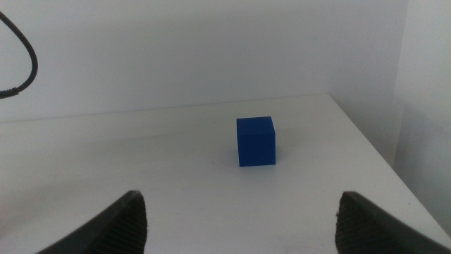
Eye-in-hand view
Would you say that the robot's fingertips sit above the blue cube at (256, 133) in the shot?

No.

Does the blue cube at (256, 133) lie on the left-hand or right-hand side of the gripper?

Right for the blue cube at (256, 133).

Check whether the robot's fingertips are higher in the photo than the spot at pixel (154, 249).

Yes.

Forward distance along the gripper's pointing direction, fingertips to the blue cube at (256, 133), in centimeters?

29.7 cm more.

